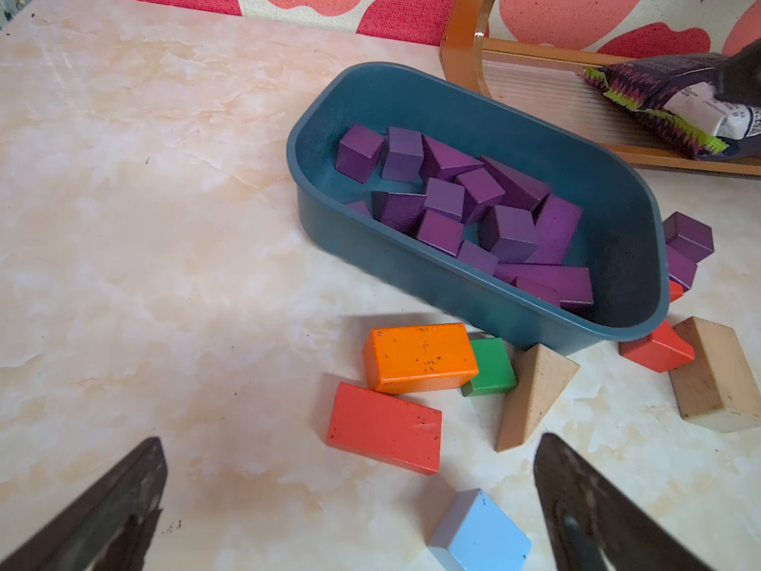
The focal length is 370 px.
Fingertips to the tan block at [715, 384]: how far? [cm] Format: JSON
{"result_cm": 26.3}
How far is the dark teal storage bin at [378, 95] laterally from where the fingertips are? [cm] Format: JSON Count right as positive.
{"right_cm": 2.8}
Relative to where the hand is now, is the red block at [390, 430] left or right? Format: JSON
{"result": "right"}
